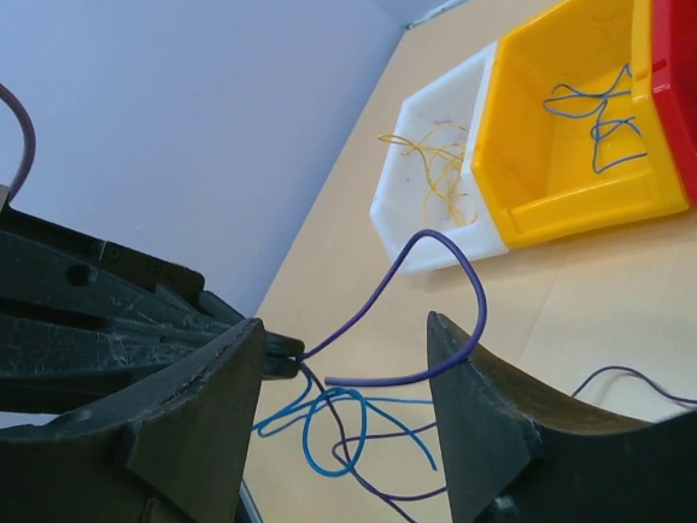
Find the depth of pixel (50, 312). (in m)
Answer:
about 0.167 m
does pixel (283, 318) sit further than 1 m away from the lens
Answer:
no
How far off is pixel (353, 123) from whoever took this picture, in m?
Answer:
about 0.836 m
